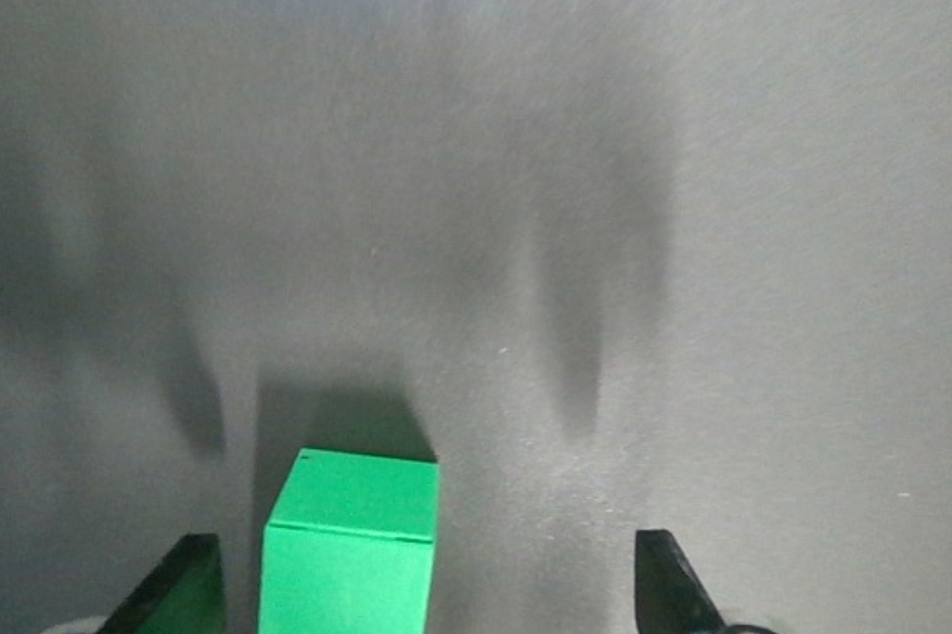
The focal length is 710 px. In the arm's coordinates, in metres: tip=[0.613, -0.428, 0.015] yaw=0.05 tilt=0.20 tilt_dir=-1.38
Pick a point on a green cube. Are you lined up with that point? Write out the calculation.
Green cube: pixel (349, 563)
Where the gripper would land: (430, 578)
Error right in the picture ≈ -0.015 m
Error up in the picture ≈ 0.019 m
Picture right, in the arm's axes = (cos(yaw), sin(yaw)) = (cos(0.05), sin(0.05)) = (0.999, 0.050)
Picture up, in the arm's axes = (-sin(yaw), cos(yaw)) = (-0.050, 0.999)
Move = error right × picture right + error up × picture up = -0.015 × (0.999, 0.050) + 0.019 × (-0.050, 0.999) = (-0.016, 0.018) m
Goal = tip + move = (0.613, -0.428) + (-0.016, 0.018) = (0.597, -0.410) m
Length of the move = √((-0.016)² + 0.018²) = 0.024 m
Lined up (within 0.02 m)? 0.024 ≥ 0.02, so no
